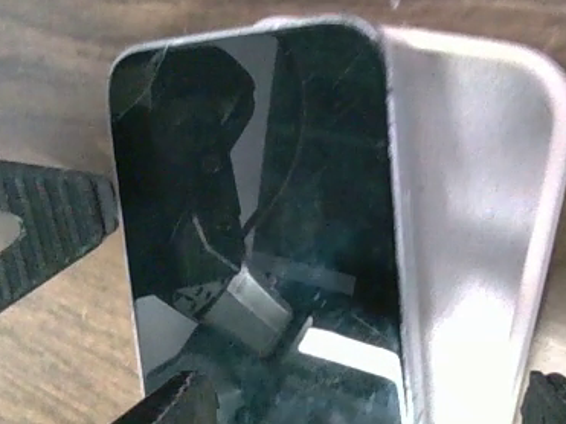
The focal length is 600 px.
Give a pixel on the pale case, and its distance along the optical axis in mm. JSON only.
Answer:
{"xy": [479, 241], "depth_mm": 117}

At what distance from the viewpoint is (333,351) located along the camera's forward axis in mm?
121

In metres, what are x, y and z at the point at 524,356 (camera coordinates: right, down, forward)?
(0.050, 0.030, 0.118)

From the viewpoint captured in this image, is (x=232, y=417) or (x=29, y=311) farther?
(x=29, y=311)

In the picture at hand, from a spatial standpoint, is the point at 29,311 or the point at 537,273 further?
the point at 29,311

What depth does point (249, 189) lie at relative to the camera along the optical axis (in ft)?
0.412

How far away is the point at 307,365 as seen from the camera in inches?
4.91

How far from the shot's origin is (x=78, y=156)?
0.184 m

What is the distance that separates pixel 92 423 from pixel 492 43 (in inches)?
6.71

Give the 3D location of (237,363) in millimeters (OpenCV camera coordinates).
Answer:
(-10, 34, 135)

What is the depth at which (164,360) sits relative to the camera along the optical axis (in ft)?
0.484

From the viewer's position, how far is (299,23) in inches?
4.43

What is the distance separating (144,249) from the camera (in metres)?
0.145

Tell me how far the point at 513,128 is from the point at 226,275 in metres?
0.068

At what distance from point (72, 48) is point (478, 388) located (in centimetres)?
14.3

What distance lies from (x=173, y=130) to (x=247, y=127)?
2.0cm

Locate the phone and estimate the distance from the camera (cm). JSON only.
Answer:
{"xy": [257, 287], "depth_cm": 12.9}

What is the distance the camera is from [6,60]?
19.4cm

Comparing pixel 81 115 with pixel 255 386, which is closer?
pixel 255 386
